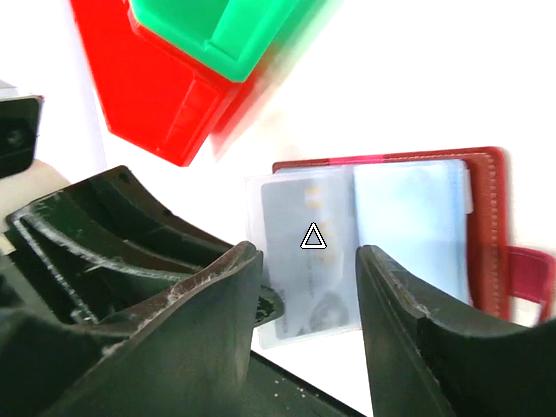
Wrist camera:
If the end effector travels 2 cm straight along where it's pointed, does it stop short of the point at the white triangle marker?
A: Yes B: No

A

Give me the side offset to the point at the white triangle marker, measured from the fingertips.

0.2 cm to the right

